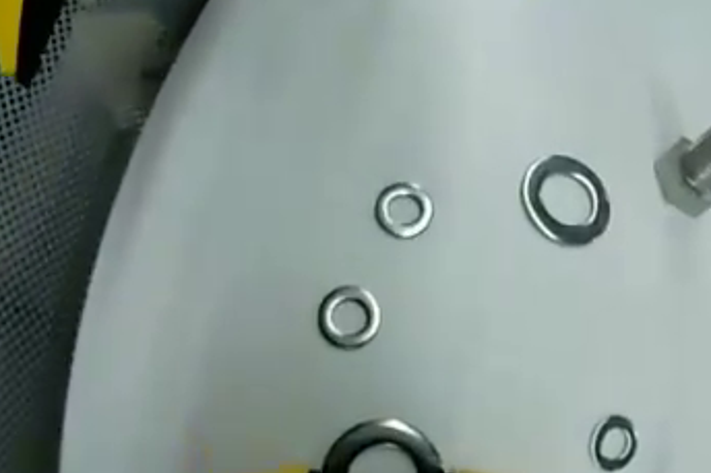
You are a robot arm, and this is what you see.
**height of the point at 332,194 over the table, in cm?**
0.0

